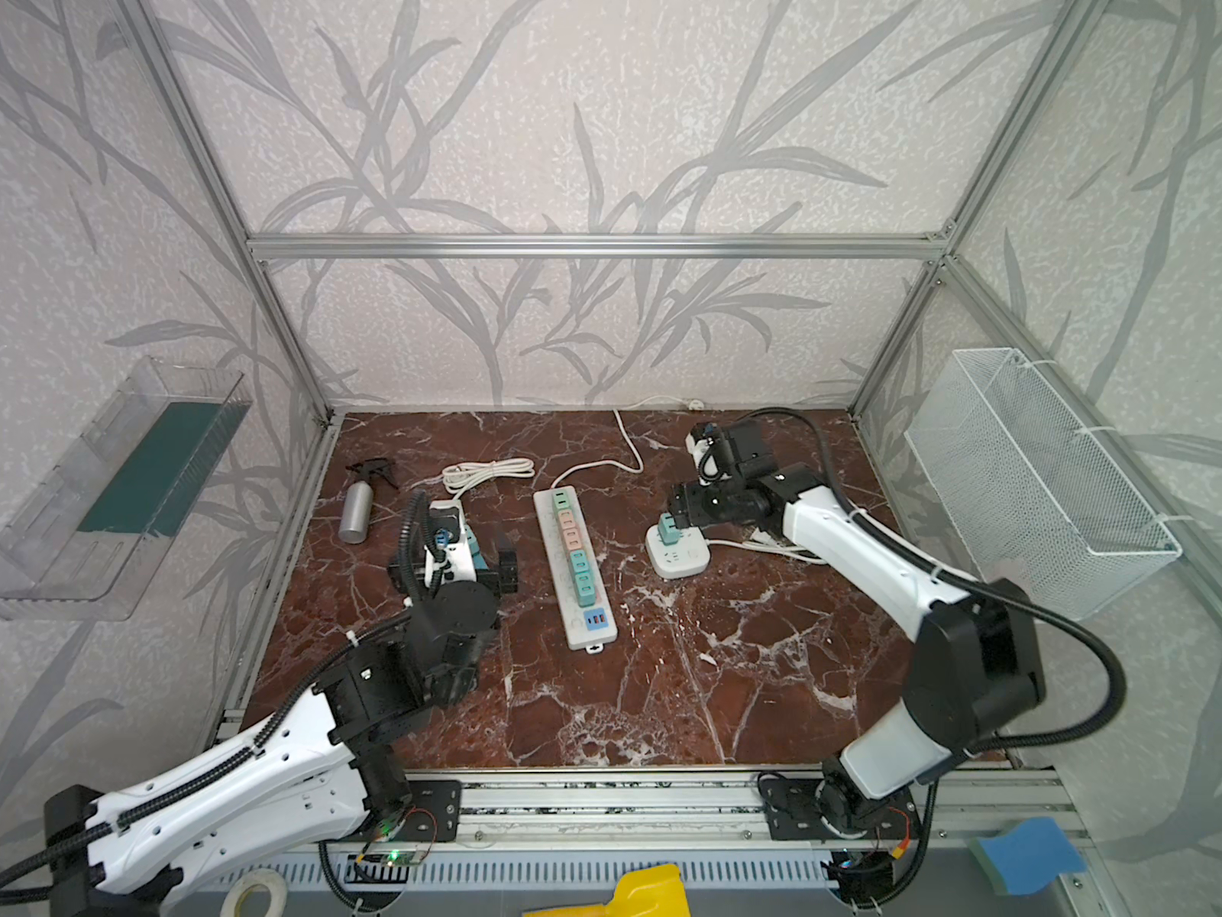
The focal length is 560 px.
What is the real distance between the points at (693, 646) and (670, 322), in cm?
62.0
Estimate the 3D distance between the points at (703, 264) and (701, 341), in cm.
18.0
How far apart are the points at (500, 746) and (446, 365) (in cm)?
74.7
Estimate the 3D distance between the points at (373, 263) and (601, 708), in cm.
85.2
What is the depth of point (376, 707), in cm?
48.5
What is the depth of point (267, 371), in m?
1.08
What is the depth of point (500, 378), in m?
1.24
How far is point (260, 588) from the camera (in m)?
1.03
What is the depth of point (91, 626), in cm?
68.4
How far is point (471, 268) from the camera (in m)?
1.03
